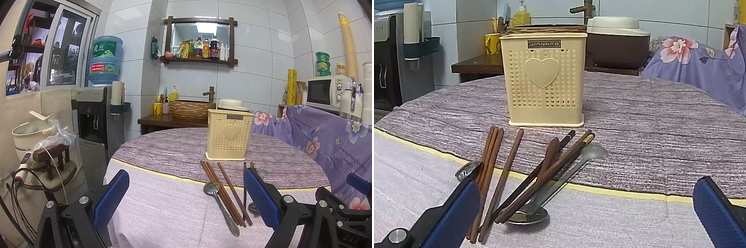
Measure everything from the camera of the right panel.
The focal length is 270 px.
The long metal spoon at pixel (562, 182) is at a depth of 30.3 centimeters.
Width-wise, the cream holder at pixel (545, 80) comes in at 13.0 centimeters.
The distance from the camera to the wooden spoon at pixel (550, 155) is 33.2 centimeters.
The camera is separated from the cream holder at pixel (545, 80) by 43.0 centimeters.
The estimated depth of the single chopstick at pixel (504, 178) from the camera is 29.8 centimeters.
